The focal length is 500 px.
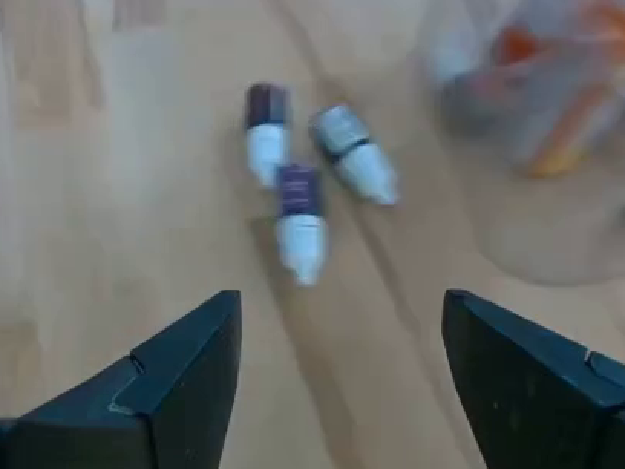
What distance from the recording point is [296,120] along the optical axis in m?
0.230

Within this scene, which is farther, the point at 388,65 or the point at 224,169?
the point at 388,65

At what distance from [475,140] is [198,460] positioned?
0.196m

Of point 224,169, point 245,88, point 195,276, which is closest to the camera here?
point 195,276

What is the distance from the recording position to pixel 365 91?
240 mm

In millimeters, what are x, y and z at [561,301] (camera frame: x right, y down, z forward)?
(98, 26, 196)

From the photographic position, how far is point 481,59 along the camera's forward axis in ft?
0.832

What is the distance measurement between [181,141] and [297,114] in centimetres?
5.5

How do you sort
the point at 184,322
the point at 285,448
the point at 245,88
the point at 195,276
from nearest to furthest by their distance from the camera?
1. the point at 184,322
2. the point at 285,448
3. the point at 195,276
4. the point at 245,88

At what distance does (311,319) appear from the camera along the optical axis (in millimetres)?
188

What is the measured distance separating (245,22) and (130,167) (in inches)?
4.03

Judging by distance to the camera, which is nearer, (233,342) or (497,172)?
(233,342)

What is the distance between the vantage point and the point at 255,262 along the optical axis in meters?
0.197

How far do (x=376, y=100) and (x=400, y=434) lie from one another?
14.8 centimetres

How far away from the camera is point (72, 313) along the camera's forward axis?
0.184 metres

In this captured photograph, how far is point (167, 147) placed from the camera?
0.220m

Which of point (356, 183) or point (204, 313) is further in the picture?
point (356, 183)

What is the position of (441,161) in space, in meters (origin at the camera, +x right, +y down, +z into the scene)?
(0.058, -0.033, 0.224)

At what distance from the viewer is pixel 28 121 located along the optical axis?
8.77 inches

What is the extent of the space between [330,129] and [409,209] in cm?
4.7

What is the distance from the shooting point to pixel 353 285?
0.639 feet

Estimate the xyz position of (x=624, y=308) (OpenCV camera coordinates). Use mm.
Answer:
(123, 29, 196)

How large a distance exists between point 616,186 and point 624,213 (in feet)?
0.046
